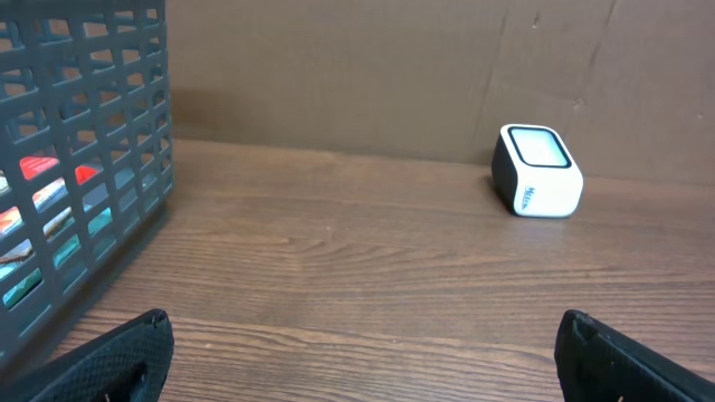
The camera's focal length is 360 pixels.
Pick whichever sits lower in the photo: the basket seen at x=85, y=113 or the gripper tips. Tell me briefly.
In the photo, the gripper tips appear lower than the basket seen at x=85, y=113.
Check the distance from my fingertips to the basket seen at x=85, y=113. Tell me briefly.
Something like 264 mm.
